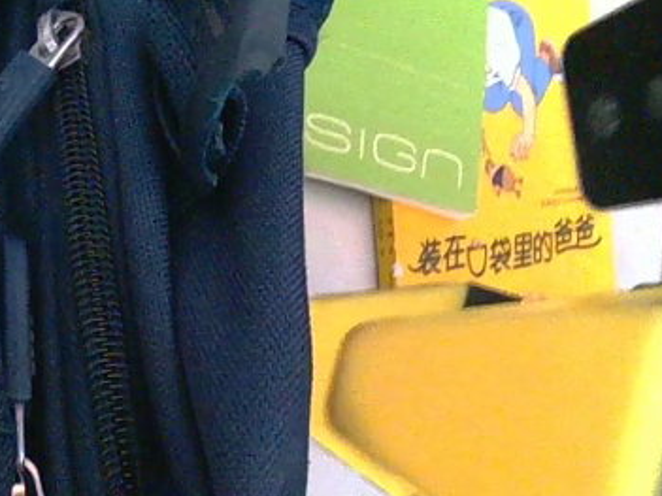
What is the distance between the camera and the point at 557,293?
1.193ft

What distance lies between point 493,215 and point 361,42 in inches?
3.91

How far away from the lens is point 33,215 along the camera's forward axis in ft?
0.361

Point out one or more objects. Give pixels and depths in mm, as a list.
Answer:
- yellow book (530,146): 370 mm
- green book (408,16): 318 mm

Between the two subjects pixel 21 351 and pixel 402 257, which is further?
pixel 402 257

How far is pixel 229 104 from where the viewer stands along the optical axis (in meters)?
0.108

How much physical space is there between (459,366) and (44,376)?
58mm

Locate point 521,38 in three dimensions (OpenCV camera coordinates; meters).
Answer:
(0.089, -0.098, 0.376)

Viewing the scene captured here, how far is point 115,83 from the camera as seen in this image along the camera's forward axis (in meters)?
0.111

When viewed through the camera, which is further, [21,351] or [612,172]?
[612,172]

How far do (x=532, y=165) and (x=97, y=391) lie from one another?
0.989ft

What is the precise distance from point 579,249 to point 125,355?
1.032ft

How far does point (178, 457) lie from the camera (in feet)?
0.312

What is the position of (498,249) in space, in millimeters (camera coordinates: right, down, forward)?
(73, 2, 343)

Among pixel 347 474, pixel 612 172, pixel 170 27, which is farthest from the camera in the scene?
pixel 347 474

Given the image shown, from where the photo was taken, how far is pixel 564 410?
8.0 centimetres

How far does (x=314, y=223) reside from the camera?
29.2cm

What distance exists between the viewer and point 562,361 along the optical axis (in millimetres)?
81
